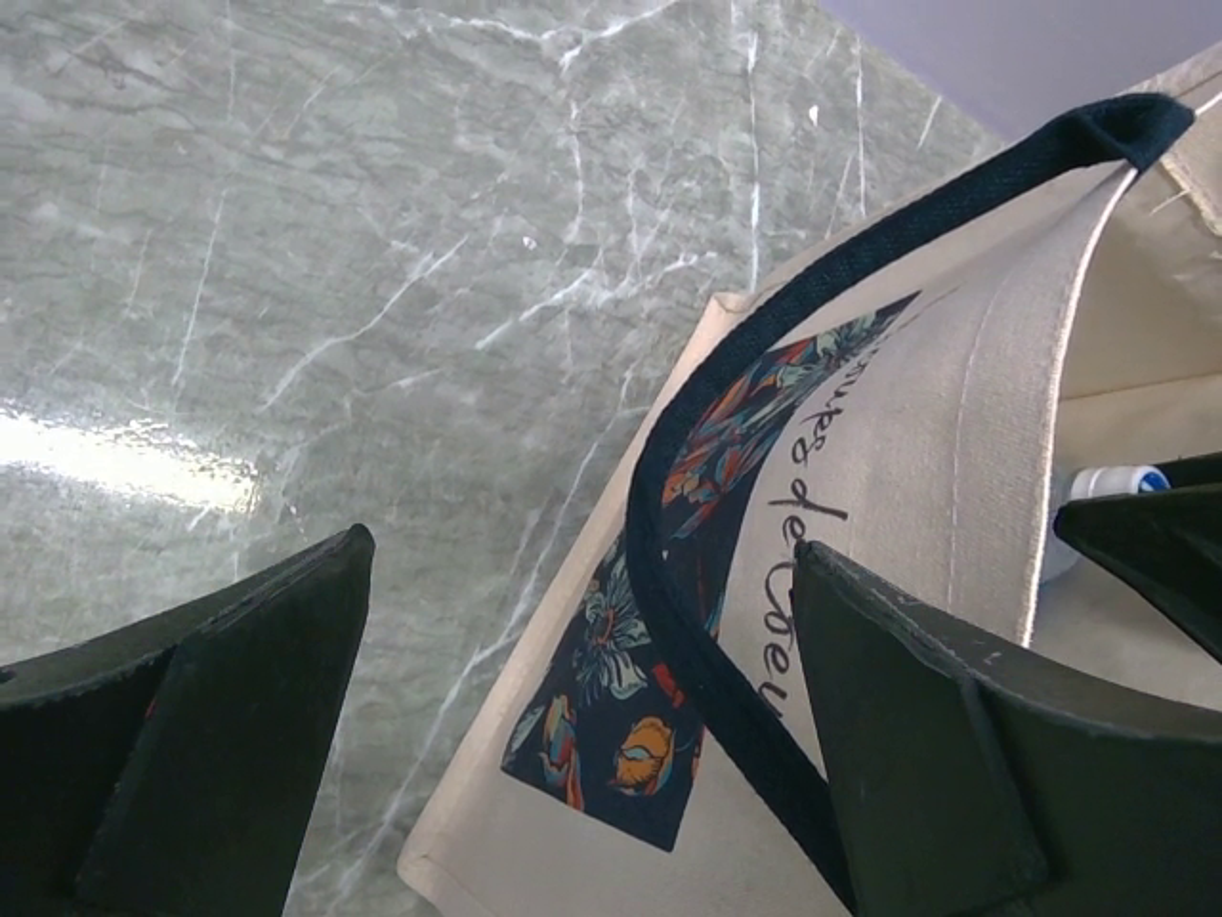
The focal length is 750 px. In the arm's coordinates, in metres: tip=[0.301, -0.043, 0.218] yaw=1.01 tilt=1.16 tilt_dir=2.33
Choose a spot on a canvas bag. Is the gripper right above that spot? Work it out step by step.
Canvas bag: pixel (1003, 342)
Where the gripper would land: (359, 589)
Error right in the image ≈ 0.087 m
Error up in the image ≈ 0.049 m
Image right, in the arm's axes = (cos(yaw), sin(yaw)) = (cos(1.01), sin(1.01)) = (0.532, 0.847)
Image up, in the arm's axes = (-sin(yaw), cos(yaw)) = (-0.847, 0.532)
Move = error right · image right + error up · image up = 0.087 · (0.532, 0.847) + 0.049 · (-0.847, 0.532) = (0.005, 0.100) m
New position = tip + move = (0.301, -0.043) + (0.005, 0.100) = (0.306, 0.057) m
Distance to move = √(0.005² + 0.100²) = 0.100 m
Lined up (within 0.02 m)? 0.100 ≥ 0.02, so no
